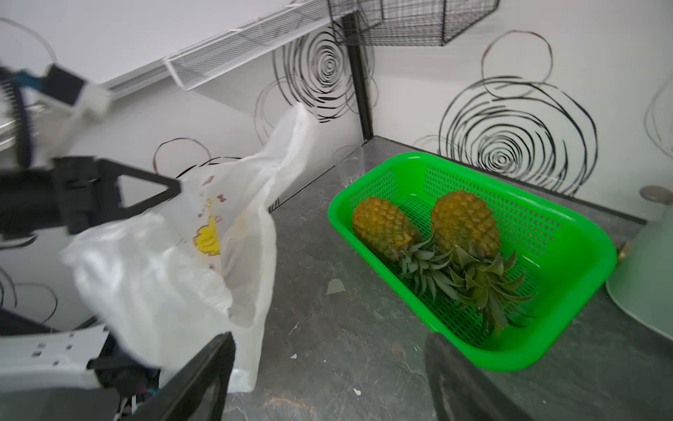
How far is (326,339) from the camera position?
404 millimetres

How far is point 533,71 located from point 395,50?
332 mm

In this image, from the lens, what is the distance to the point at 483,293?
32.2cm

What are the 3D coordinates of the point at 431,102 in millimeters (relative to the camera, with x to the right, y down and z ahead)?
(275, -270, 635)

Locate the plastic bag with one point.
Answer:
(153, 269)

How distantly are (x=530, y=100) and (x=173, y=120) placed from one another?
0.76 meters

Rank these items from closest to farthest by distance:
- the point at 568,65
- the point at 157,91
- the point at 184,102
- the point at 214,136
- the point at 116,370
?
1. the point at 116,370
2. the point at 568,65
3. the point at 157,91
4. the point at 184,102
5. the point at 214,136

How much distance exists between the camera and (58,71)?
215 mm

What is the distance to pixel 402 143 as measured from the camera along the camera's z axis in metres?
0.78

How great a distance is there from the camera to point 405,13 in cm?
52.3

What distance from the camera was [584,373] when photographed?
293 millimetres

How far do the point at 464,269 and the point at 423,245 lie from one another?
6.6cm

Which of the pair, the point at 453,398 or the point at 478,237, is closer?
the point at 453,398

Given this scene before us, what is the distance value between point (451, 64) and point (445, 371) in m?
0.64

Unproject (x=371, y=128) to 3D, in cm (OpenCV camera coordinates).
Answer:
(15.1, -27.6, 86.2)

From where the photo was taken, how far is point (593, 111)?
15.94 inches

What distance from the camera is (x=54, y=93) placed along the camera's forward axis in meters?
0.21

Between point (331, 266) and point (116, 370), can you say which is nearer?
point (116, 370)
